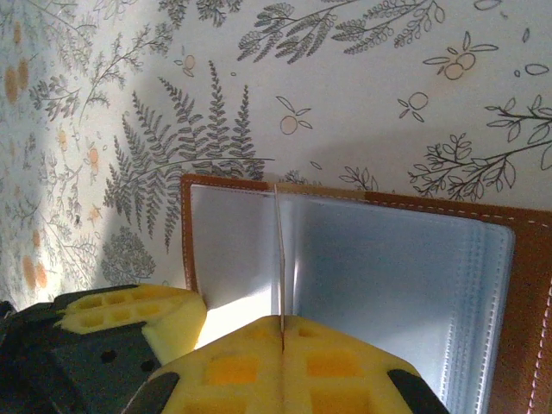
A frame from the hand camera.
Q1. Let me know the depth of the spot at pixel (x=462, y=274).
A1. 99 mm.

Q2. Which one is closer up, the spot at pixel (x=371, y=372) or the spot at pixel (x=437, y=347)?
A2. The spot at pixel (x=371, y=372).

Q3. What is the depth value of the spot at pixel (x=479, y=133)?
A3. 100 mm.

